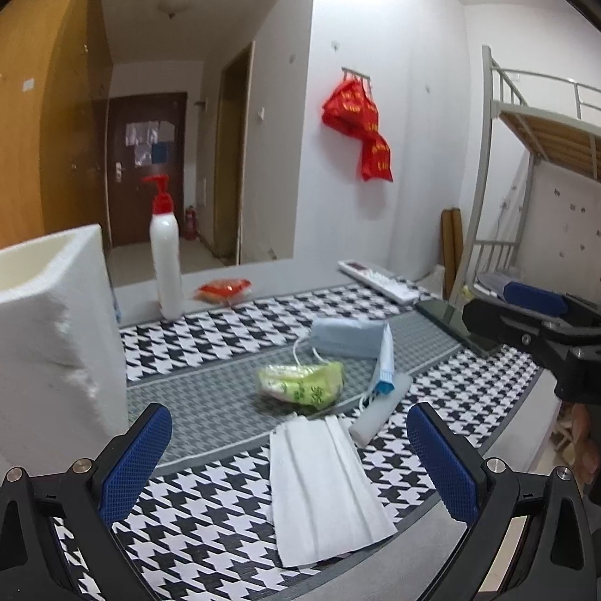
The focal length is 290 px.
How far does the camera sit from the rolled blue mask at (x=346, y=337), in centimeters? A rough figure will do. 32 centimeters
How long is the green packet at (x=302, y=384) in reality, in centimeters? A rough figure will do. 8 centimeters
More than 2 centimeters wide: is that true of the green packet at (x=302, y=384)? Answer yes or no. yes
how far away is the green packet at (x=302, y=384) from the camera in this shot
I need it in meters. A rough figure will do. 0.25 meters
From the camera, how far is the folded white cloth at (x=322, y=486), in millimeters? 177 millimeters
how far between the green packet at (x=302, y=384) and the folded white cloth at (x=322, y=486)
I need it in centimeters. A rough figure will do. 10 centimeters
